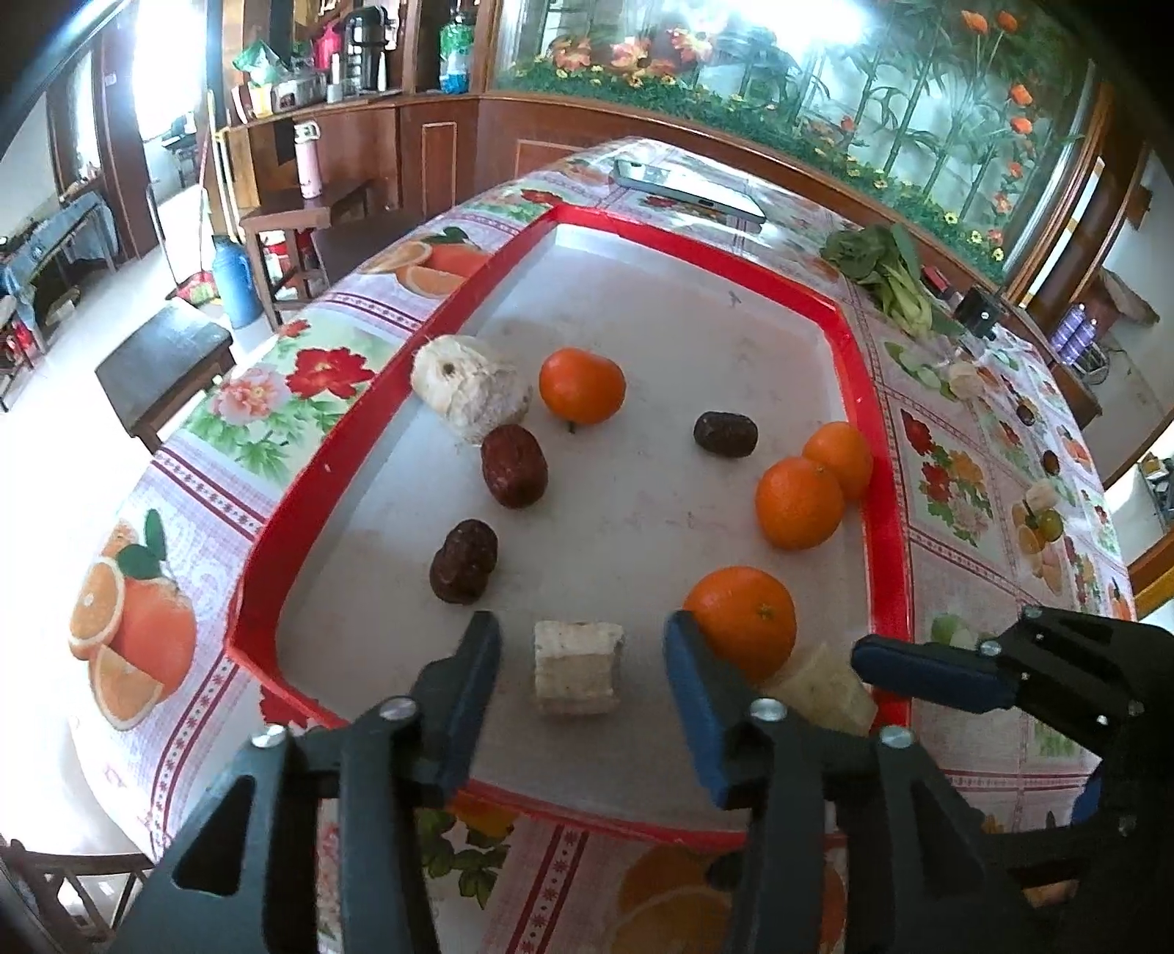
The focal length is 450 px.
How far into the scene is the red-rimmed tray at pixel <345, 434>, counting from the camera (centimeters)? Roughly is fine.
That's 13 centimeters.
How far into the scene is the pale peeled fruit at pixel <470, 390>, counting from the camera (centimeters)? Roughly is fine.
That's 15 centimeters.
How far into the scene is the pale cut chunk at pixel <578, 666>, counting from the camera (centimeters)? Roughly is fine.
That's 11 centimeters.
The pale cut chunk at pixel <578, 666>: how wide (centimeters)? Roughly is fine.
2 centimeters wide.
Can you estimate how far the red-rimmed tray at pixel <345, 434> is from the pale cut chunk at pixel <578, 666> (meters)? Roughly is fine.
roughly 0.10 meters
